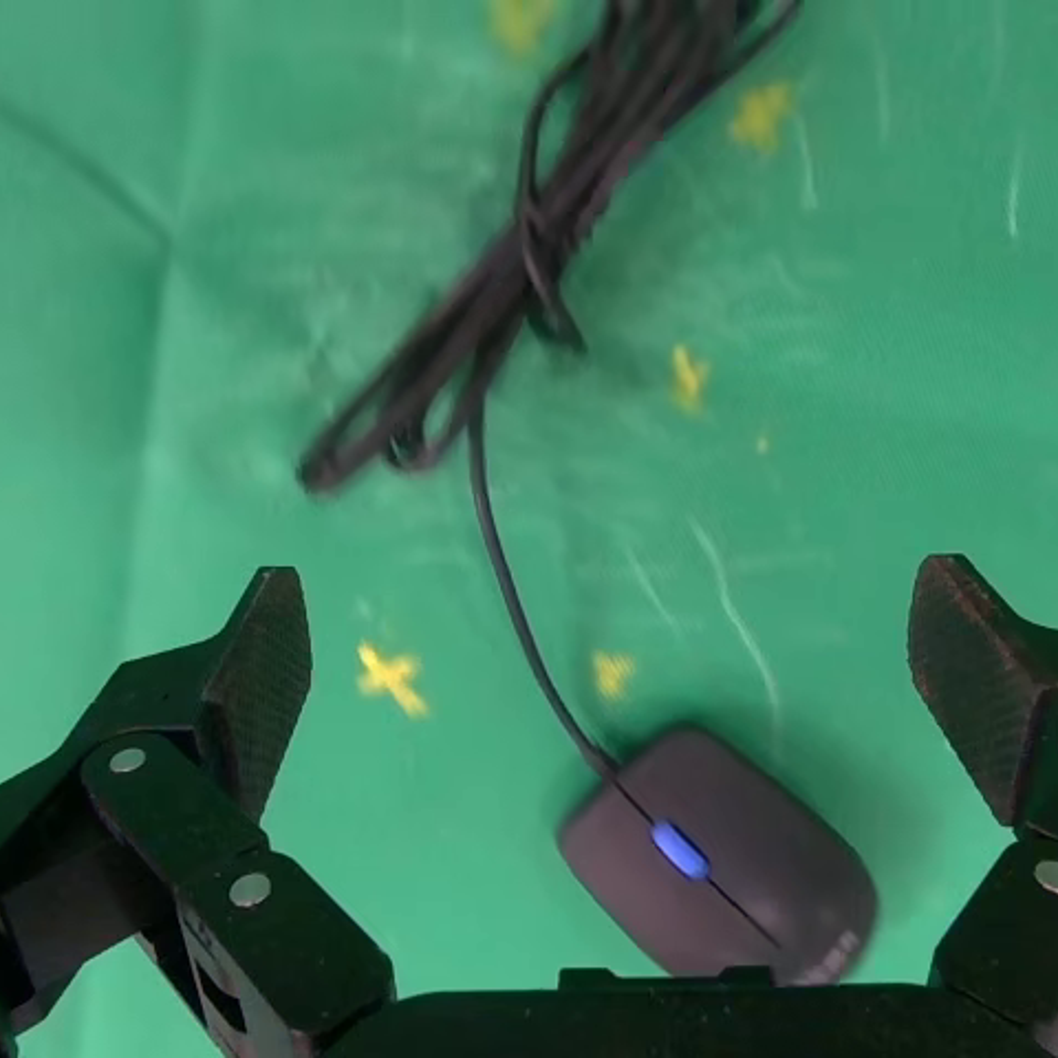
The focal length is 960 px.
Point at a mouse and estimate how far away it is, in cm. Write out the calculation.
Location: (721, 847)
Edges: (651, 955), (797, 796)
Size in pixels = sqrt((797 - 651)^2 + (955 - 796)^2) = 216 px
Real size: about 6.1 cm
Distance from the camera = focal length * real size / size in pixels = 960 * 6.1 / 216 = 27.1 cm
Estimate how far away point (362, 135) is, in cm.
18.7
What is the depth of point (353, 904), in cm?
25.5
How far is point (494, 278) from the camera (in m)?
0.199
